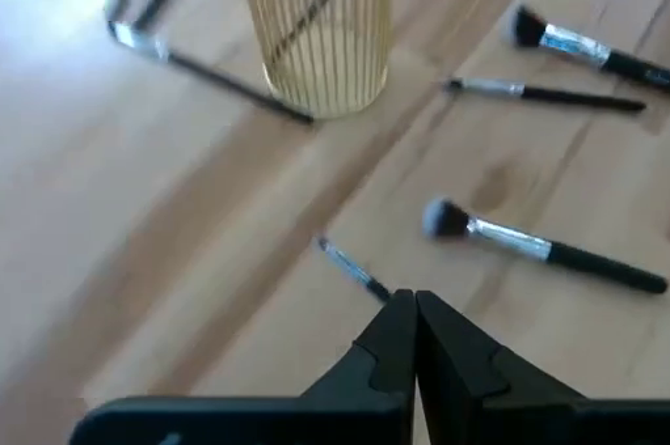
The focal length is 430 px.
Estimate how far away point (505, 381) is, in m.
0.062
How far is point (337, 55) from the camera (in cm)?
22.0
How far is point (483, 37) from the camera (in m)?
0.287
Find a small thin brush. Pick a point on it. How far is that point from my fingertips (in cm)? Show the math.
Where the fingertips would meet: pixel (420, 313), depth: about 11.0 cm
Small thin brush: pixel (492, 87), depth: about 27.0 cm
Forward = object depth - fingertip depth = 27.0 - 11.0 = 16.0 cm
Right of the fingertips: about 6.1 cm
Down from the fingertips: about -11.6 cm
Distance = sqrt(forward^2 + right^2 + down^2) = sqrt(16.0^2 + 6.1^2 + (-11.6)^2) = 20.7 cm
